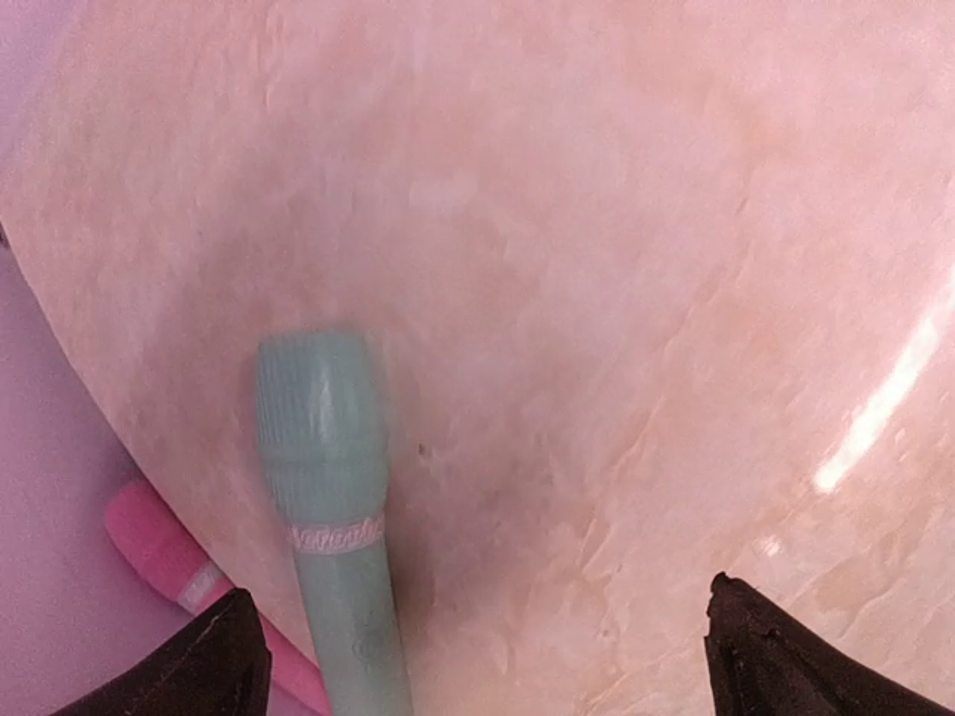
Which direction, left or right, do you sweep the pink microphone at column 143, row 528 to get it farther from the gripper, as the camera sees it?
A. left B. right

A.

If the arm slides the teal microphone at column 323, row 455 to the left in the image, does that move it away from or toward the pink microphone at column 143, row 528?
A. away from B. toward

B.

